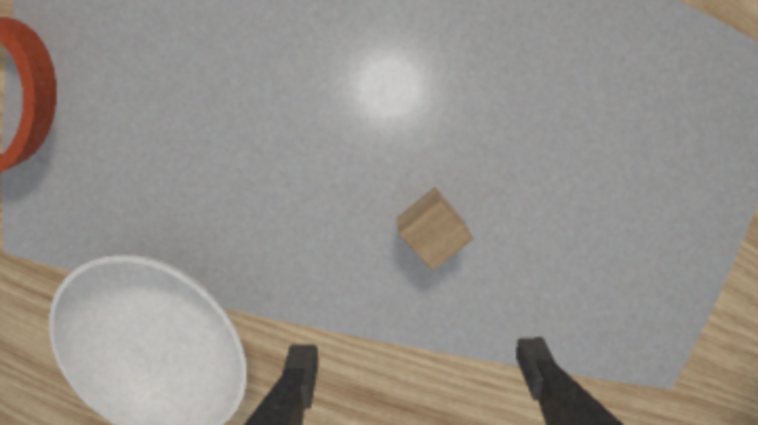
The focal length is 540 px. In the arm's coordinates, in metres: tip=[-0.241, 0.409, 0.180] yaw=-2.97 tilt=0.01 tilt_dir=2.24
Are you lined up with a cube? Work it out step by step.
Cube: pixel (432, 228)
Spot straight below the gripper: (399, 213)
Offset right in the image ≈ 0.014 m
Offset up in the image ≈ 0.002 m
Image right, in the arm's axes = (cos(yaw), sin(yaw)) = (cos(-2.97), sin(-2.97)) = (-0.985, -0.171)
Image up, in the arm's axes = (-sin(yaw), cos(yaw)) = (0.171, -0.985)
Move = offset right × image right + offset up × image up = 0.014 × (-0.985, -0.171) + 0.002 × (0.171, -0.985) = (-0.013, -0.004) m
Target = tip + move = (-0.241, 0.409) + (-0.013, -0.004) = (-0.254, 0.405) m
Length of the move = √((-0.013)² + (-0.004)²) = 0.014 m
Lined up (within 0.02 m)? 0.014 < 0.02, so yes
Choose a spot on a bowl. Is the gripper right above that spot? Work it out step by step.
Bowl: pixel (148, 348)
Spot straight below the gripper: (399, 213)
Offset right in the image ≈ -0.161 m
Offset up in the image ≈ -0.082 m
Image right, in the arm's axes = (cos(yaw), sin(yaw)) = (cos(-2.97), sin(-2.97)) = (-0.985, -0.171)
Image up, in the arm's axes = (-sin(yaw), cos(yaw)) = (0.171, -0.985)
Move = offset right × image right + offset up × image up = -0.161 × (-0.985, -0.171) + (-0.082) × (0.171, -0.985) = (0.145, 0.108) m
Target = tip + move = (-0.241, 0.409) + (0.145, 0.108) = (-0.096, 0.517) m
Length of the move = √(0.145² + 0.108²) = 0.181 m
Lined up (within 0.02 m)? 0.181 ≥ 0.02, so no
